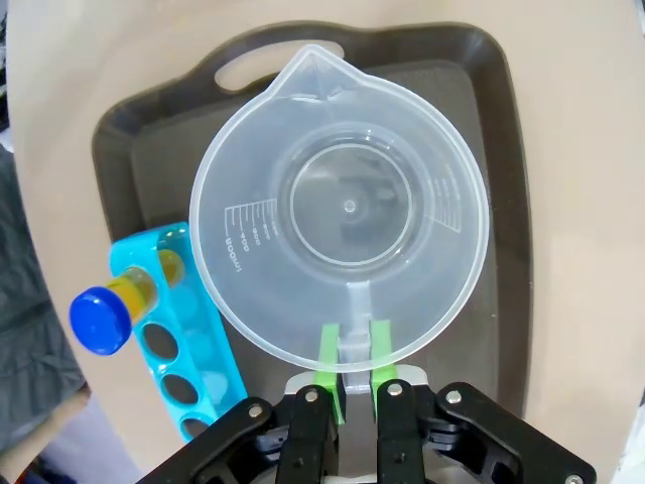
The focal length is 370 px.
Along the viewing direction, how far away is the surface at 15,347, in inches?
11.0
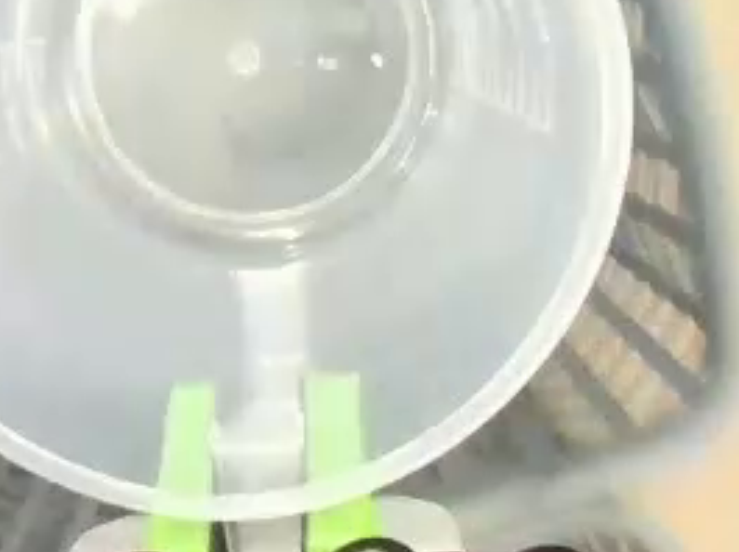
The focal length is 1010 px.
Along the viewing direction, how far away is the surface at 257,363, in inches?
6.0
